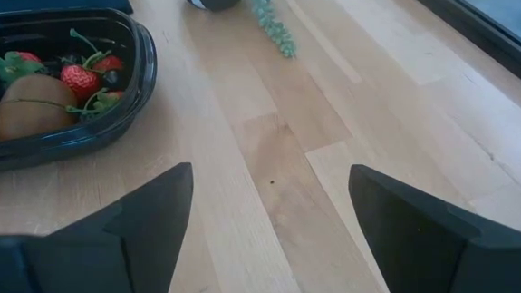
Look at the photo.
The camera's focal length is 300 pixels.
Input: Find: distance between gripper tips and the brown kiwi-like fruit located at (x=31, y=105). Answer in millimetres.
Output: 193 millimetres.
